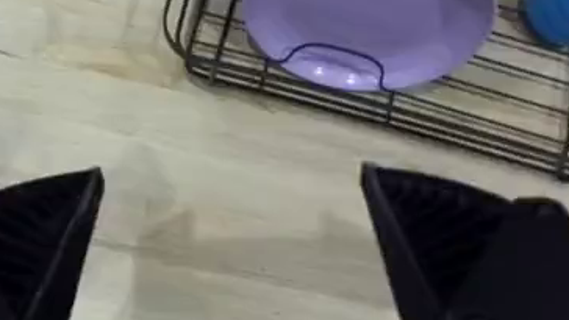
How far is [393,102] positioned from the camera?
19.81 inches

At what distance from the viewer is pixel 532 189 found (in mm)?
515

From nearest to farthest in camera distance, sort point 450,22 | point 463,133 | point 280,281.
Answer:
point 450,22 → point 280,281 → point 463,133

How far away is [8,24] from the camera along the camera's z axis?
44.8cm

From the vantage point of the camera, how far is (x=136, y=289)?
0.433 metres

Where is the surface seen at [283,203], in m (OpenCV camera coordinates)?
(-0.002, 0.035, 0.468)

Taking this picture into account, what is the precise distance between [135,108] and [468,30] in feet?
0.855

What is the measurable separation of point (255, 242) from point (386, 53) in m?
0.183

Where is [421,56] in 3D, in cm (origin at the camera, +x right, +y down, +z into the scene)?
(10.6, -8.1, 45.6)

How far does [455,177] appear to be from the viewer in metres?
0.502

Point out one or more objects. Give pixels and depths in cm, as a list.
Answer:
- rack (405, 89): 51.1 cm

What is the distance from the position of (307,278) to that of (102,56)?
9.67 inches

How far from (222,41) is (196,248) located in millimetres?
174

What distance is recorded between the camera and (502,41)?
53.9 centimetres

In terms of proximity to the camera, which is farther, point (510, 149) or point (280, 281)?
point (510, 149)

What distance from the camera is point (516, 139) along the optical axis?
52.4cm

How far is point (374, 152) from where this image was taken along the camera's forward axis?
0.492 m

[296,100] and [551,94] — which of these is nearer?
[296,100]
